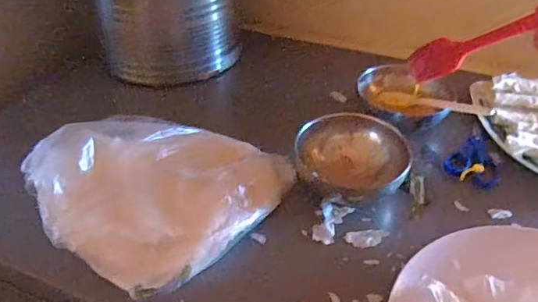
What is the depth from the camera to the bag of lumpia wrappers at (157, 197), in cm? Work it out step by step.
Edge pixels: (21, 171), (296, 171)
True size across the line of sight ≈ 28.2 cm
Apparent size = 296 - 21 = 275 px
Focal length ≈ 490 px
Depth = focal length · true size / apparent size = 490 · 28.2 / 275 = 50.2 cm
